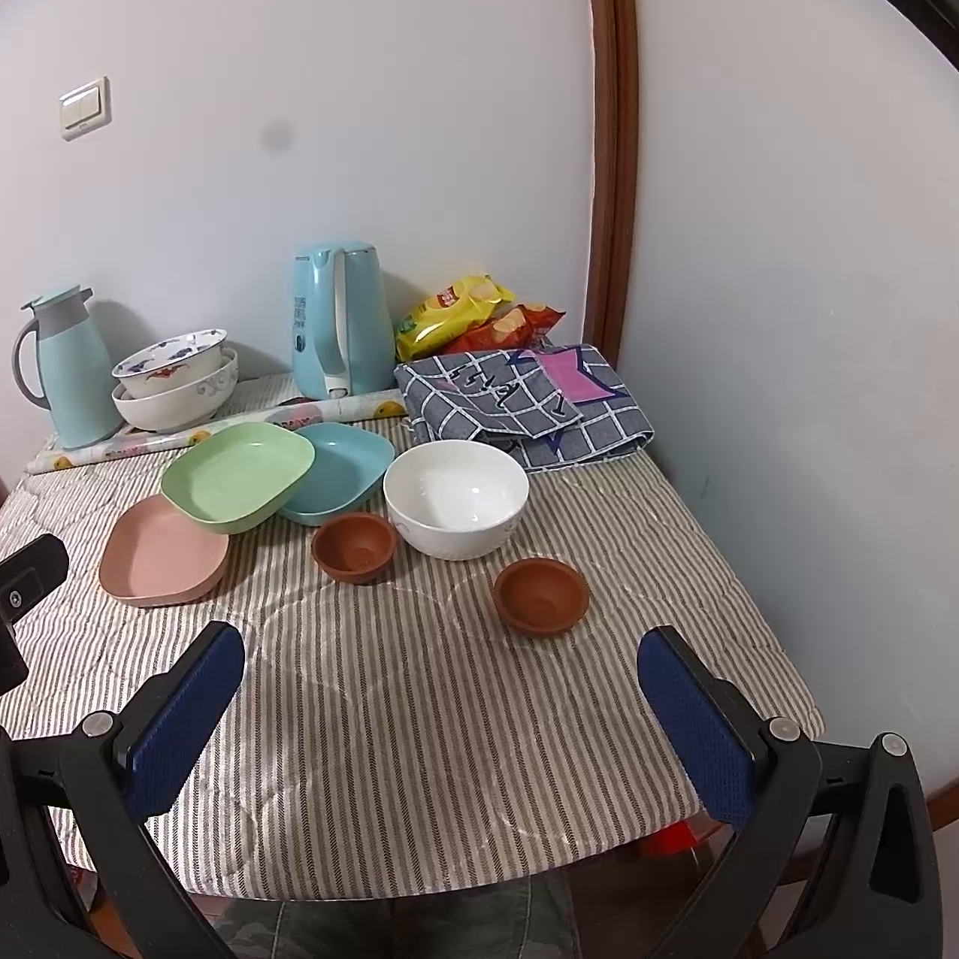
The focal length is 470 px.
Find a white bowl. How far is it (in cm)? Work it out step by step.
Location: (455, 495)
Edges: (385, 500), (526, 500)
Size in the image = 526 − 385 = 141 px
Actual size ≈ 11.8 cm
Depth = focal length × actual size ÷ size in the image = 470 × 11.8 ÷ 141 = 39.3 cm
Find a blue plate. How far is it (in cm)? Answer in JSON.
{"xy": [350, 465], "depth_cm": 49.7}
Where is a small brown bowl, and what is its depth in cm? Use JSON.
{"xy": [543, 597], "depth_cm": 35.6}
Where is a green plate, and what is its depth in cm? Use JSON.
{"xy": [229, 482], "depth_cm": 43.4}
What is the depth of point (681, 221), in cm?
49.3
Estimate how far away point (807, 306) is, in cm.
33.2
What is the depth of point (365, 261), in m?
0.53
